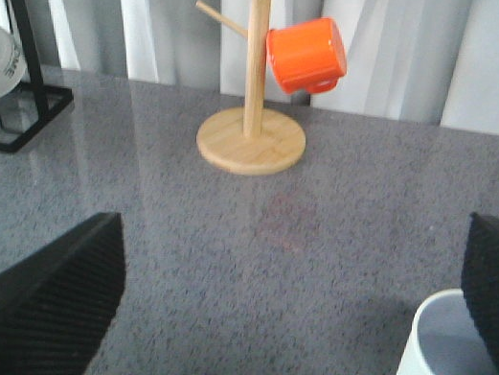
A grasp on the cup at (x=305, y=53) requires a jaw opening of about 0.083 metres.
